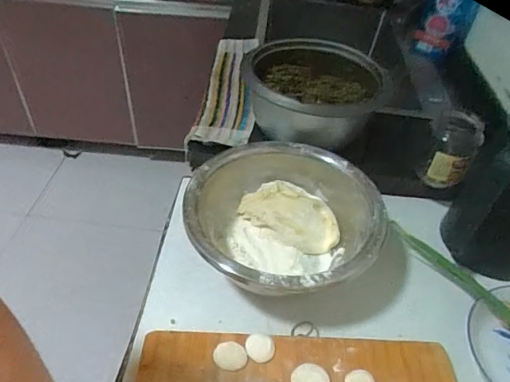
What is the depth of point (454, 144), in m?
0.642
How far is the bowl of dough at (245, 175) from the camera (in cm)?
62.4
